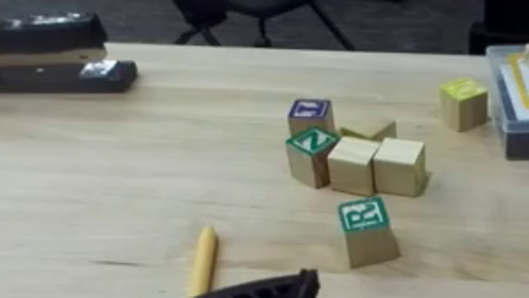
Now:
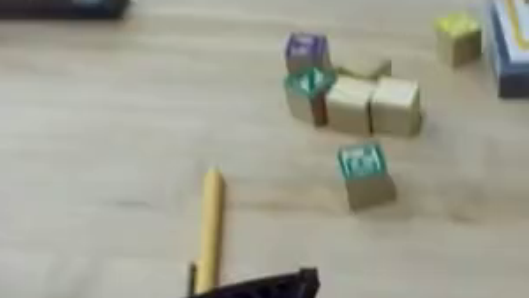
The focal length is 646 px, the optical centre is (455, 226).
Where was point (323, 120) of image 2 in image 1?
[325, 181]
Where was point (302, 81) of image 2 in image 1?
[304, 142]
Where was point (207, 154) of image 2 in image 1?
[202, 214]
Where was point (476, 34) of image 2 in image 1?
[482, 98]
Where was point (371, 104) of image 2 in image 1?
[374, 162]
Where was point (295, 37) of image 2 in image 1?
[299, 103]
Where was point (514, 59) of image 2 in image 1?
[521, 118]
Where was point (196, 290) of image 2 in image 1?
out of view
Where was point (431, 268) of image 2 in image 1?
out of view
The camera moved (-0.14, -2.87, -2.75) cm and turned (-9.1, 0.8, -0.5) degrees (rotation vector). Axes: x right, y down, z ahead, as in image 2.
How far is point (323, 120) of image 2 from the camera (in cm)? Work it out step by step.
Match in image 1: (325, 181)
Lens distortion: small
Corrected for the turn = (325, 181) rotated by (9.1, -0.8, 0.5) degrees = (313, 74)
Shift in y = 74 - 120 = -46 px
Pixels from centre = 74 - 226 = -152 px
Depth = (focal length * move down - pixels from centre * move ahead) / shift = (646 * (-2.87) - (-152) * (-2.75)) / (-46) = (-1854.02 - 418) / (-46) = -2272.02 / (-46) = 49.4 cm
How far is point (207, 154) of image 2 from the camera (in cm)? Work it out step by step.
Match in image 1: (202, 214)
Lens distortion: small
Corrected for the turn = (202, 214) rotated by (9.1, -0.8, 0.5) degrees = (188, 107)
Shift in y = 107 - 154 = -47 px
Pixels from centre = 107 - 226 = -119 px
Depth = (focal length * move down - pixels from centre * move ahead) / shift = (646 * (-2.87) - (-119) * (-2.75)) / (-47) = (-1854.02 - 327.25) / (-47) = -2181.27 / (-47) = 46.4 cm
